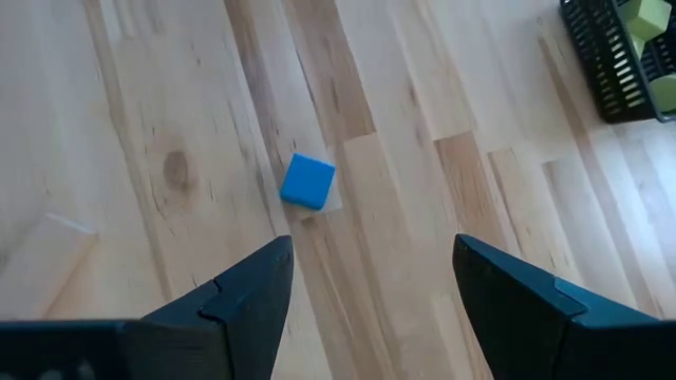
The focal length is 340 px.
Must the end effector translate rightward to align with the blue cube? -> Nope
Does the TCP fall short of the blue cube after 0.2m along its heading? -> Nope
